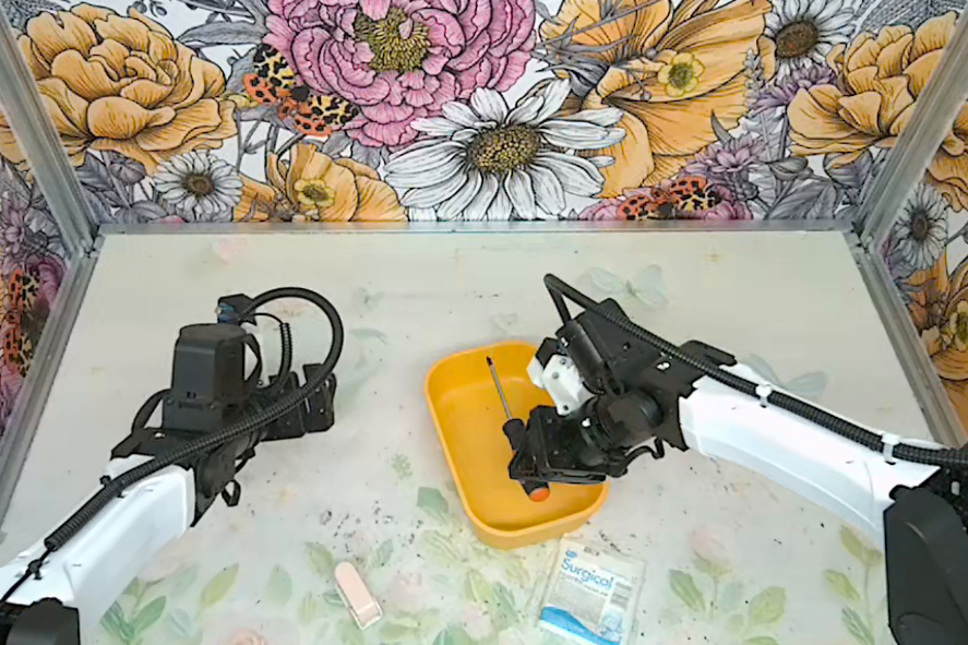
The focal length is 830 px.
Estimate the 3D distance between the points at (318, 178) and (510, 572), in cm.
62.4
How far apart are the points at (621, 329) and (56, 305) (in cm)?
87.3
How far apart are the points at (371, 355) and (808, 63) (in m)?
0.68
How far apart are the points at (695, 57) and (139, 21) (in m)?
0.70
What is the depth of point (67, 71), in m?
1.07
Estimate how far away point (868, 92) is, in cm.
110.3
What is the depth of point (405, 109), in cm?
111.9
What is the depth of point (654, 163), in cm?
119.7
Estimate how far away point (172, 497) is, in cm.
60.5
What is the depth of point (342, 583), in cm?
85.9
